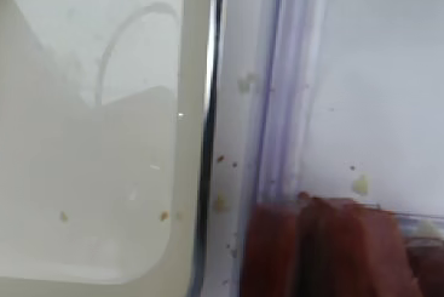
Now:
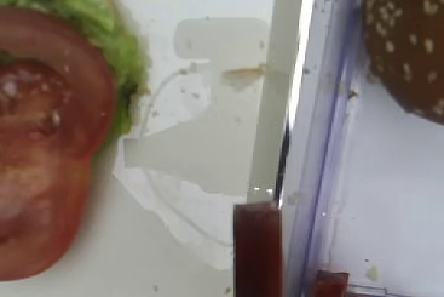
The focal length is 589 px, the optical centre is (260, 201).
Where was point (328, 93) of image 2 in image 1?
out of view
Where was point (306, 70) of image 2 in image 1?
out of view
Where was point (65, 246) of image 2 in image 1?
out of view
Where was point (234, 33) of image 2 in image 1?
out of view
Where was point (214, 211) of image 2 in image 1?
[135, 105]
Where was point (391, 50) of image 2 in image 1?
out of view
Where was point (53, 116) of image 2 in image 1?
out of view
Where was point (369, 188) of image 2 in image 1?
[353, 63]
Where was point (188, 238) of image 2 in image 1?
[101, 144]
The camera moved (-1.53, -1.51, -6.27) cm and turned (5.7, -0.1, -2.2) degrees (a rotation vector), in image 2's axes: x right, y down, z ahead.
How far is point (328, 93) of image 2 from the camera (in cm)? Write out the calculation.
Match in image 1: out of view, so can't triangulate
Depth by eye ~ 21.4 cm
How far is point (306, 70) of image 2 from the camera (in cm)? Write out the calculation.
Match in image 1: out of view, so can't triangulate
Depth by eye ~ 21.2 cm
